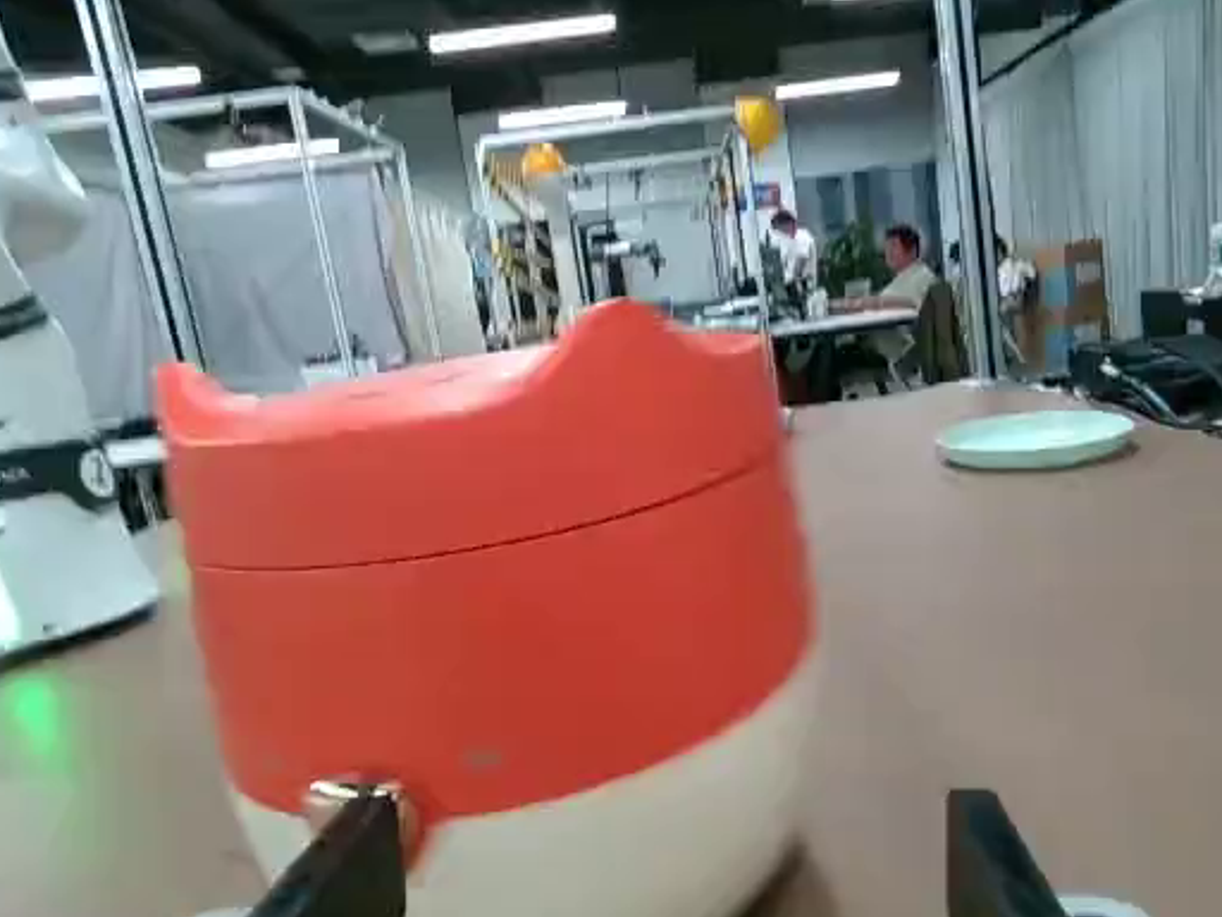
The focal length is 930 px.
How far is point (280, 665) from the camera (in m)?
0.207
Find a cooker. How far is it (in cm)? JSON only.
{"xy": [507, 684], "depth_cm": 20.0}
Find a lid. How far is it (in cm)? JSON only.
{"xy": [466, 445], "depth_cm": 19.0}
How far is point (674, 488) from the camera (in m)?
0.207
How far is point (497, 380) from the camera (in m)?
0.196
